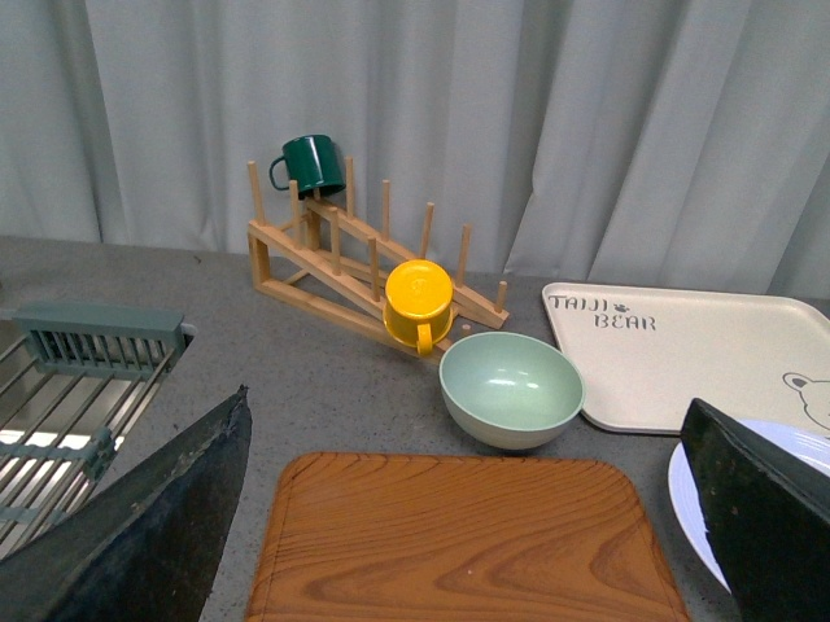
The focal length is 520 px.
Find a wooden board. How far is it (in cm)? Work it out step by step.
Pixel: (454, 546)
Edges: (265, 537), (655, 537)
Size in pixels = 655 - 265 = 390 px
Actual size ≈ 30.5 cm
Distance = focal length * actual size / size in pixels = 520 * 30.5 / 390 = 40.7 cm
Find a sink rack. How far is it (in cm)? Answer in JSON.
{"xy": [78, 390], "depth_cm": 60.5}
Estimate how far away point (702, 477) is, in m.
0.092
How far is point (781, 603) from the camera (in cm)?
7.5
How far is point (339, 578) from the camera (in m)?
0.364
